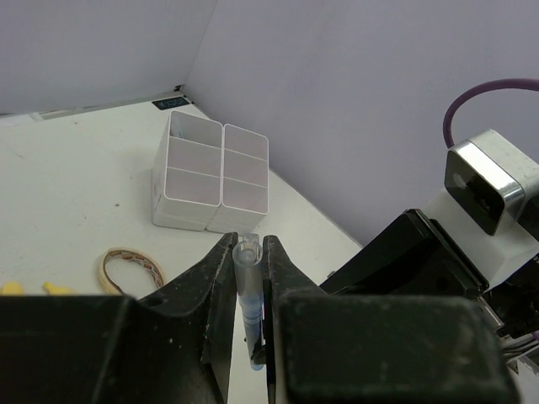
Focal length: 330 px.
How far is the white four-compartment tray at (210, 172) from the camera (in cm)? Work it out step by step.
Actual size ≈ 19.2 cm
Edges: (205, 228), (218, 122)
Size in the image = √((218 − 205)² + (228 − 122)²) = 107 px
Depth = focal length × actual size ÷ size in the image = 330 × 19.2 ÷ 107 = 59.2 cm
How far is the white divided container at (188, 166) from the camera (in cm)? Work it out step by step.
Actual size ≈ 19.5 cm
Edges: (185, 228), (188, 114)
Size in the image = √((188 − 185)² + (228 − 114)²) = 114 px
Depth = focal length × actual size ÷ size in the image = 330 × 19.5 ÷ 114 = 56.4 cm
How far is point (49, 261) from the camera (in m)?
0.42
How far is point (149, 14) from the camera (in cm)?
65.9
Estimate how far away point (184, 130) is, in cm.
57.5
